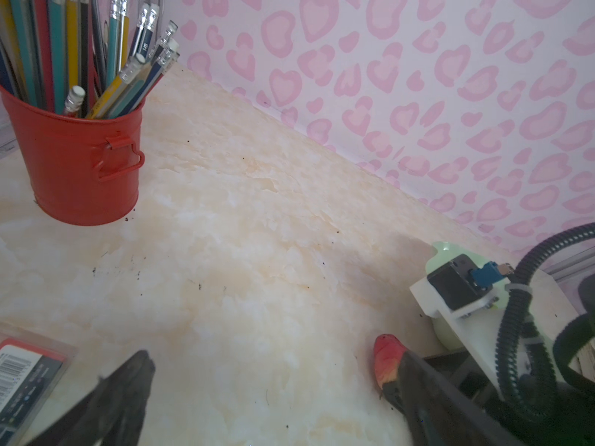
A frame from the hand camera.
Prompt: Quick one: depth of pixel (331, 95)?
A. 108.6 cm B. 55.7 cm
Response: B. 55.7 cm

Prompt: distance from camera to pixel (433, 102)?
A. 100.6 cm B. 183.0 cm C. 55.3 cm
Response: C. 55.3 cm

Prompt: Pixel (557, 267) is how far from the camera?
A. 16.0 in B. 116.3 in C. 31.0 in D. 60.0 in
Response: C. 31.0 in

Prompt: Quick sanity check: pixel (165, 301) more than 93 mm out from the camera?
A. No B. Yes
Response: B. Yes

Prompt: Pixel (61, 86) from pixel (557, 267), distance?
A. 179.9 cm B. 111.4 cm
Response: B. 111.4 cm

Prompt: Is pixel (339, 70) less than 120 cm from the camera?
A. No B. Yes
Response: B. Yes

